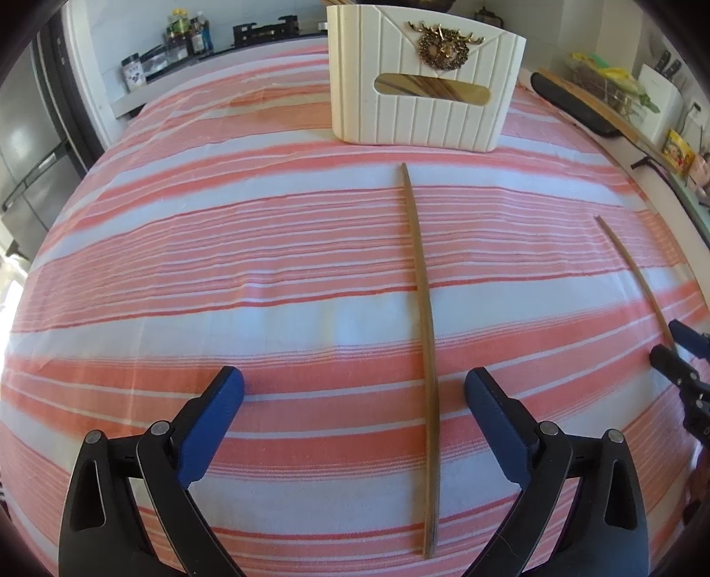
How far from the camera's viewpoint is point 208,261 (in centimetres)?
14.4

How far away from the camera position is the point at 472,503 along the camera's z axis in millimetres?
80

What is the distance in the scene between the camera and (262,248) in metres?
0.148

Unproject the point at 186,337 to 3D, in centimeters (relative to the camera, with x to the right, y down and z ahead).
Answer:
(-8.4, 2.2, 12.0)

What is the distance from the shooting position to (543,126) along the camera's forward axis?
268mm

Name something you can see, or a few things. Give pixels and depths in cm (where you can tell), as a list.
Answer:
- white ribbed holder (422, 84): 15.9 cm
- fridge (26, 147)

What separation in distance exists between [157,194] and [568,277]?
32.4 centimetres

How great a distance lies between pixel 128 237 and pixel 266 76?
396 millimetres

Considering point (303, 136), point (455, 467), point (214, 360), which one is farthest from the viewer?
point (303, 136)

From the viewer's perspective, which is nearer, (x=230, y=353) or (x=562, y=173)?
(x=230, y=353)

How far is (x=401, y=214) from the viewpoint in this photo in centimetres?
16.2

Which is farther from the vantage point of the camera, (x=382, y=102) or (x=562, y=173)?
(x=562, y=173)

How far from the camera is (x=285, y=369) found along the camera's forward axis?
11.3cm

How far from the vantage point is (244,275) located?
13.9cm

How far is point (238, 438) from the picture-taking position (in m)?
0.097

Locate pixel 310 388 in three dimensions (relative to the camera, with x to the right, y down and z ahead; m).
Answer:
(-0.018, 0.040, 0.109)

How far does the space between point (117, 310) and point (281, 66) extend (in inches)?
20.64

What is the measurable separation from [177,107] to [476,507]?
23.76 inches
